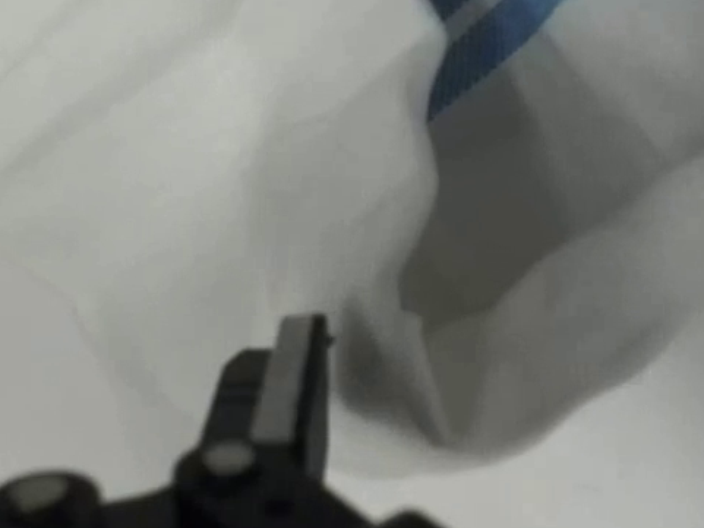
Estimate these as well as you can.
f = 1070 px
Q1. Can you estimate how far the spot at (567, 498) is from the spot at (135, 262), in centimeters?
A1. about 12.0 centimeters

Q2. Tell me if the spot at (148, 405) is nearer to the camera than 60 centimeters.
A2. yes

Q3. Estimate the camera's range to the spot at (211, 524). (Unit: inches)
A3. about 4.3 inches

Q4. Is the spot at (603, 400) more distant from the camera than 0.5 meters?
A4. no

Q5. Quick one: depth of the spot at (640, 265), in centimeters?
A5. about 17.4 centimeters

